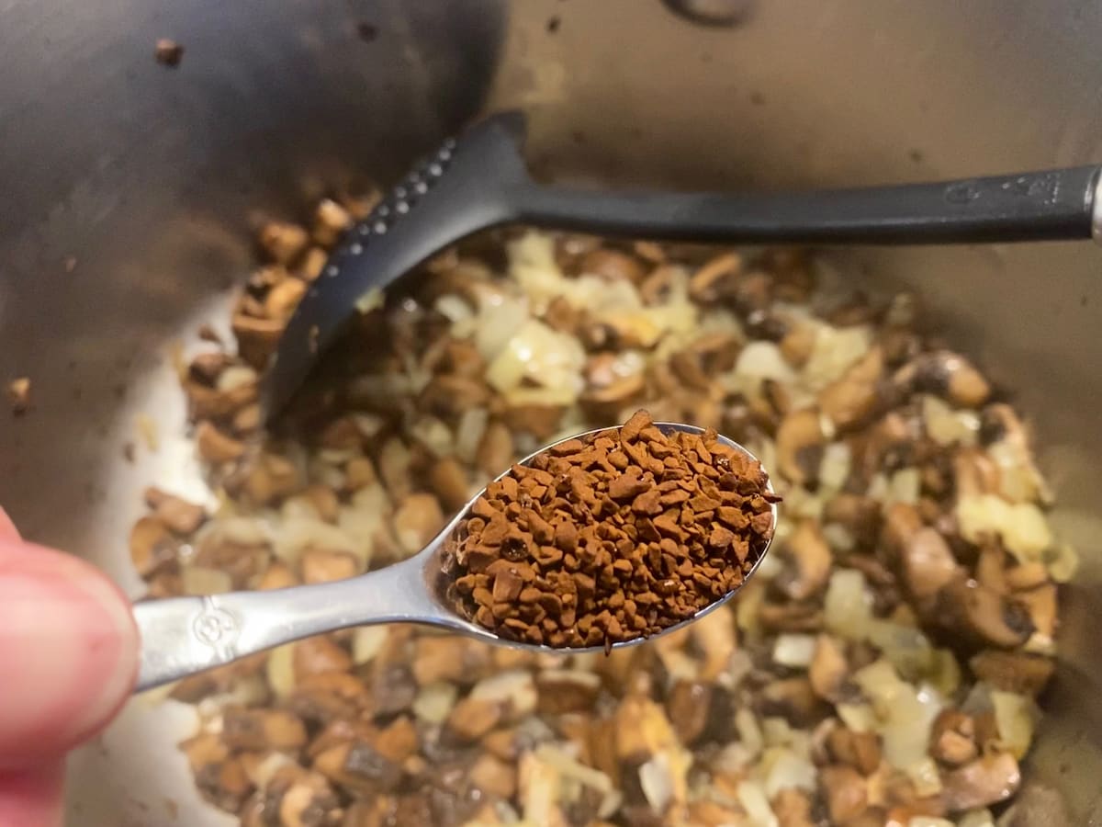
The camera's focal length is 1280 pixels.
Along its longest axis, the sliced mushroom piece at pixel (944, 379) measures 1.8 centimetres.
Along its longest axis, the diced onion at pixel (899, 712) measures 2.0 centimetres.
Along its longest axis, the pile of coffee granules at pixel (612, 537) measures 4.8 centimetres.
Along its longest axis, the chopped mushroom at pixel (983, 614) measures 1.8 centimetres.
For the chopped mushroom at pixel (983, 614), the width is 1.1 centimetres.
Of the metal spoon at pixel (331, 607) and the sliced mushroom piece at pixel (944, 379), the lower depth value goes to the metal spoon.
